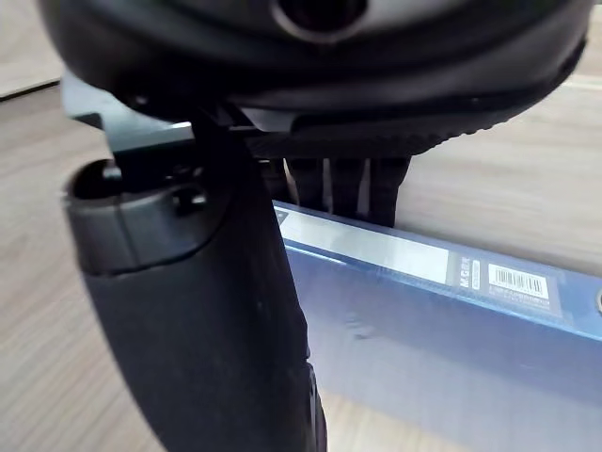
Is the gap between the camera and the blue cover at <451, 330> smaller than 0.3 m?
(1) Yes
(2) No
(1) Yes
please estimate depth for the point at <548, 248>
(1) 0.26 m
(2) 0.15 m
(2) 0.15 m
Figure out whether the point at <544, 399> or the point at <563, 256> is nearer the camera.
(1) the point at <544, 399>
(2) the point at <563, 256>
(2) the point at <563, 256>
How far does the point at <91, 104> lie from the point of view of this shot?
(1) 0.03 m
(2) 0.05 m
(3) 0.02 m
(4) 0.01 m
(2) 0.05 m
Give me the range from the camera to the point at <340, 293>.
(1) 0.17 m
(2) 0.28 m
(1) 0.17 m
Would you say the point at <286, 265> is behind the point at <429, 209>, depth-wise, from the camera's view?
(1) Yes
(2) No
(2) No
